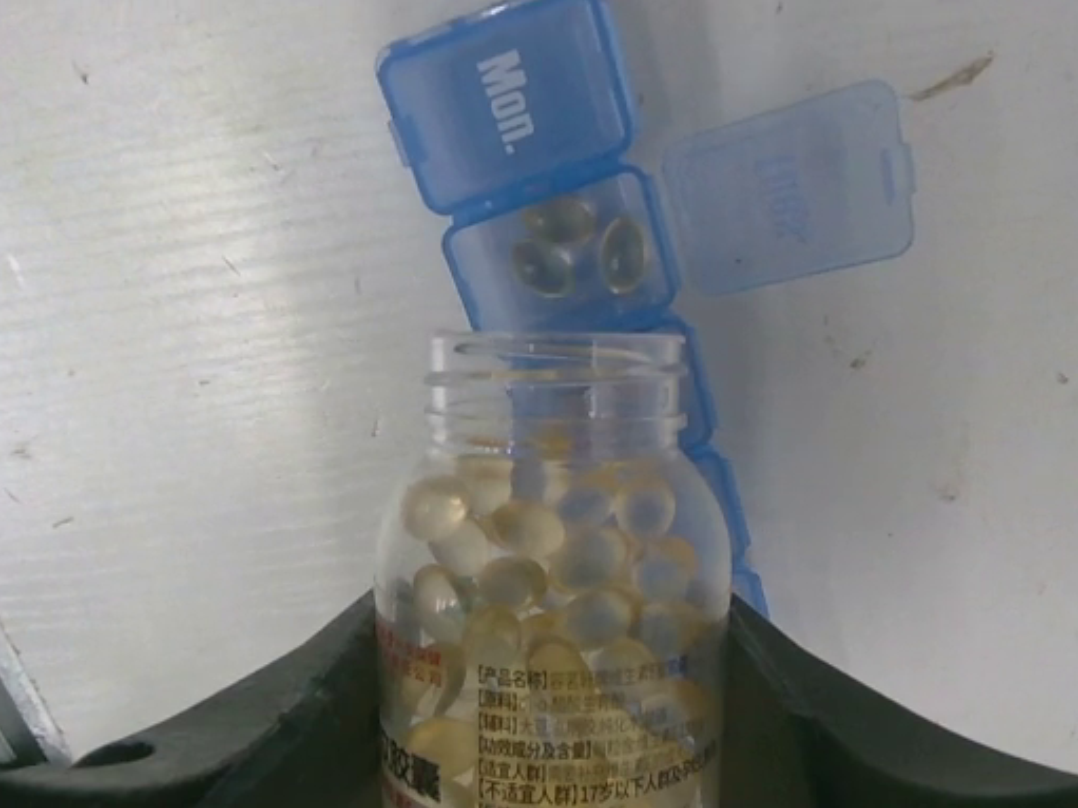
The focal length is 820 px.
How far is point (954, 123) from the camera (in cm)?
16.0
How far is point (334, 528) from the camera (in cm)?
19.4
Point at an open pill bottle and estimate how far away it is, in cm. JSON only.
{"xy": [551, 623], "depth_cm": 9.9}
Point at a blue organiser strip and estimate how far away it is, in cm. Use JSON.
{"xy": [509, 83], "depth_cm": 13.5}
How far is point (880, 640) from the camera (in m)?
0.212
